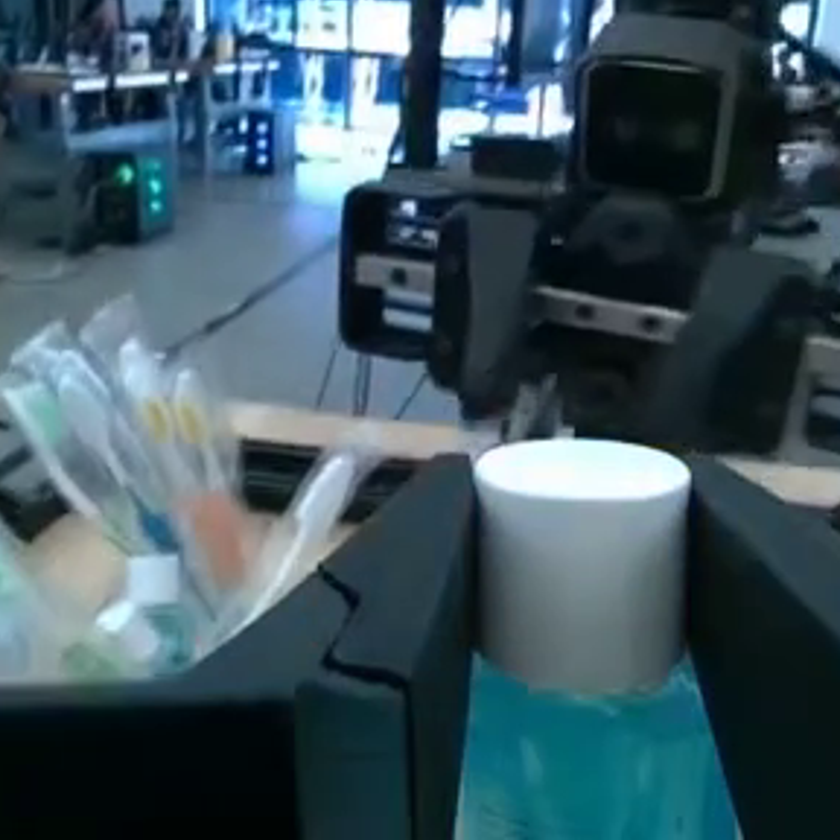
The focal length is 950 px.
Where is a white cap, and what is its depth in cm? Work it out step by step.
Position in the image: (581, 494)
Edge pixels: (583, 441), (583, 692)
Apparent size = 692 - 441 = 251 px
True size ≈ 2.5 cm
Depth = focal length × true size / apparent size = 950 × 2.5 / 251 = 9.5 cm
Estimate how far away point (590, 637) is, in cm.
8.8
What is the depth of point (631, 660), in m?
0.090
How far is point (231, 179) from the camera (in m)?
5.546
